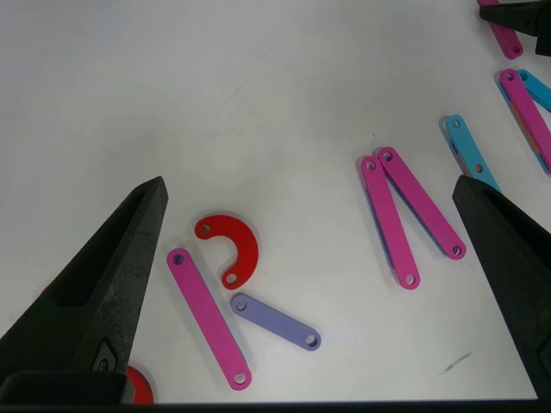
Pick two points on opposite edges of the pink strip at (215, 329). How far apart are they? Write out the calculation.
Physical size ≈ 13.2 cm
Endpoints: (173, 249), (245, 387)
Size in the image = sqrt((245 - 173)^2 + (387 - 249)^2) = 156 px
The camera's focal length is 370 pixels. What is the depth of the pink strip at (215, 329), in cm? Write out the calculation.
Depth = focal length * physical size / size in the image = 370 * 13.2 / 156 = 31.3 cm
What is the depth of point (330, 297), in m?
0.340
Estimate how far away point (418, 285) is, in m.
0.343
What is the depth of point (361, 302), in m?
0.344
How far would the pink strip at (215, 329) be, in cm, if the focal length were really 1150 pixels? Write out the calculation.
Depth = focal length * physical size / size in the image = 1150 * 13.2 / 156 = 97.3 cm
